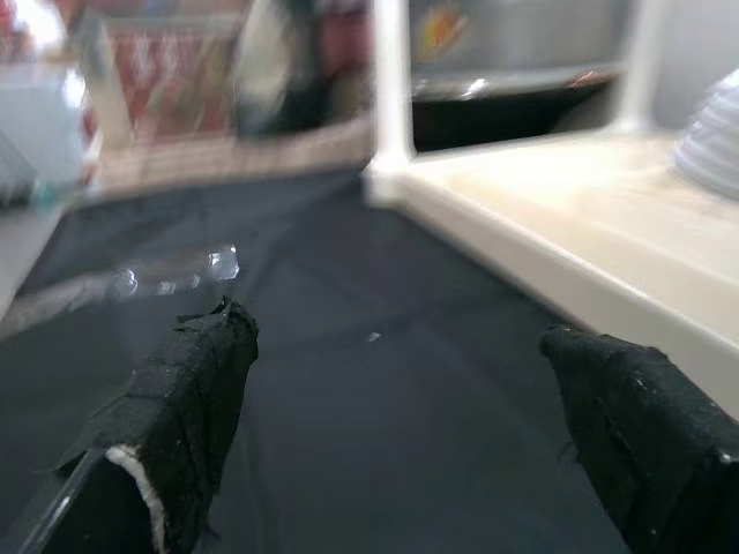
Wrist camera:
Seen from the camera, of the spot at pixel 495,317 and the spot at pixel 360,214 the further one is the spot at pixel 360,214.
